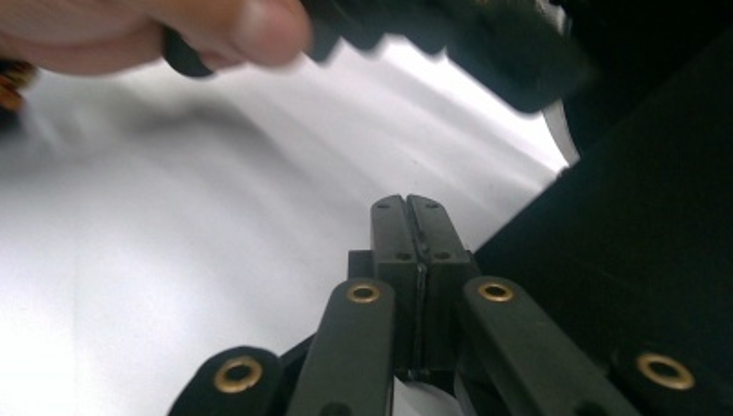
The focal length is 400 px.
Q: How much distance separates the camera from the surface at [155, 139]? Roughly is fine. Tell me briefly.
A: The z-distance from the camera to the surface at [155, 139] is 17cm.
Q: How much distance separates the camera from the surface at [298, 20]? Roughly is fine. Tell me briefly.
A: The z-distance from the camera to the surface at [298, 20] is 9cm.
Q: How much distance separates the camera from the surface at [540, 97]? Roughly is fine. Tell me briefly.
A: The z-distance from the camera to the surface at [540, 97] is 11cm.
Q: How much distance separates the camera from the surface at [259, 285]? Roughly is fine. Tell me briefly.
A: The z-distance from the camera to the surface at [259, 285] is 14cm.
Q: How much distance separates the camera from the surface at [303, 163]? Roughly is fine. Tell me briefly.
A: The z-distance from the camera to the surface at [303, 163] is 17cm.
